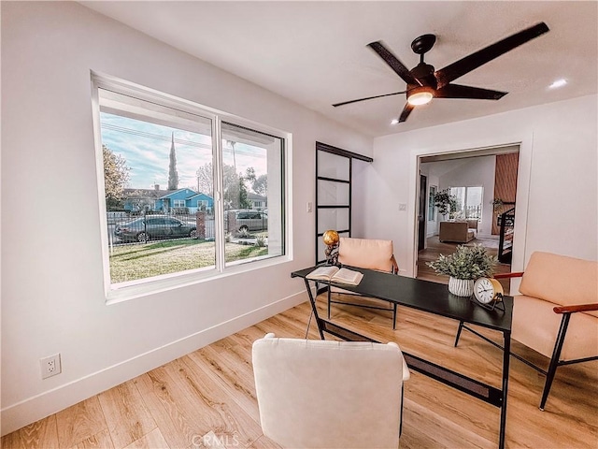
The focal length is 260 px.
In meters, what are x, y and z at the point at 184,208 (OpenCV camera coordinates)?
(-1.03, -0.15, 2.33)

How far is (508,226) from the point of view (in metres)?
6.95

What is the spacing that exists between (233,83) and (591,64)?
3173mm

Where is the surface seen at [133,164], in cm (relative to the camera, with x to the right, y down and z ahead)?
(-130, -47, 202)

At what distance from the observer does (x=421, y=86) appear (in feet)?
5.99

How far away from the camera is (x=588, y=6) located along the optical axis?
62.2 inches

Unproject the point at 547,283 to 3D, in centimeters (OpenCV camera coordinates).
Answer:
(202, 48, 210)

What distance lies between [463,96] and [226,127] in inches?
82.4

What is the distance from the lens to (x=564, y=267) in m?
2.05

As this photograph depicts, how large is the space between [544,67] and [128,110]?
355cm

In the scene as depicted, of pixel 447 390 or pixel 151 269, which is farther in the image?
pixel 151 269

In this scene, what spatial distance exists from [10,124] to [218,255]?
162 centimetres

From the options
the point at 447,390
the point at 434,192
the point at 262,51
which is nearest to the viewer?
the point at 447,390

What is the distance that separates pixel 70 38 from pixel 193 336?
7.48 feet

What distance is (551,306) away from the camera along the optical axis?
78.4 inches

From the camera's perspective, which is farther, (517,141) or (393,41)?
(517,141)

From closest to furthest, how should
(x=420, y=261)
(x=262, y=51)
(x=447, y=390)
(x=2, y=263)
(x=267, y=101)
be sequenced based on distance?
(x=2, y=263) < (x=447, y=390) < (x=262, y=51) < (x=267, y=101) < (x=420, y=261)

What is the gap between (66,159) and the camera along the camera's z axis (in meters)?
1.60

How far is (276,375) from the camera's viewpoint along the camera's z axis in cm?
94

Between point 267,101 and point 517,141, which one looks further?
point 517,141

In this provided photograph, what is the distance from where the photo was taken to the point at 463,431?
4.73ft

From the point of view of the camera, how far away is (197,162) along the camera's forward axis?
7.80 ft

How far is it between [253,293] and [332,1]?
2499 millimetres
